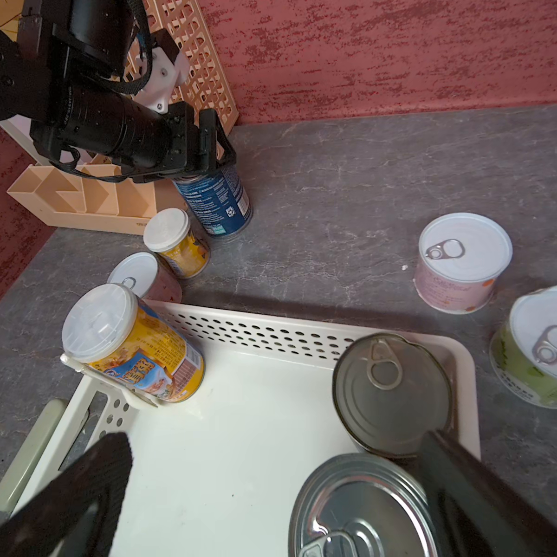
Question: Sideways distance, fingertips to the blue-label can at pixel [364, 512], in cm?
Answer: Around 5.3 cm right.

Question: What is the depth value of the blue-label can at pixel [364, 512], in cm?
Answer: Close to 17.5 cm.

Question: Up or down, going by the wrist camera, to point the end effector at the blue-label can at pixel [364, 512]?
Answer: Camera frame says down.

